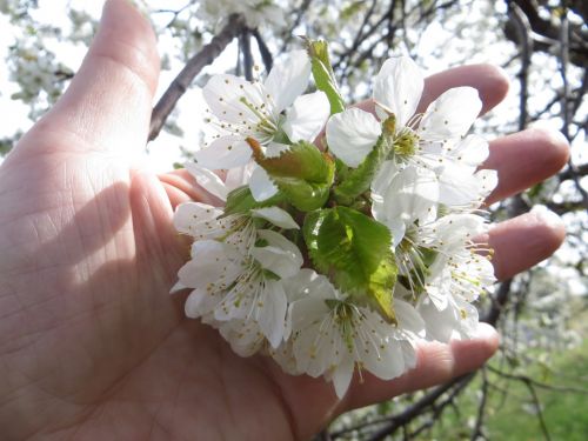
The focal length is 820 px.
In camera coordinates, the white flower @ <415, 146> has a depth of 21.7 cm.
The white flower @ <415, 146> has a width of 3.9 cm.
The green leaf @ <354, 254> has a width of 1.8 cm.
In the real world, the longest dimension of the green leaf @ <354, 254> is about 3.2 cm.
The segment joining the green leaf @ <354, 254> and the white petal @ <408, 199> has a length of 2.0 cm.
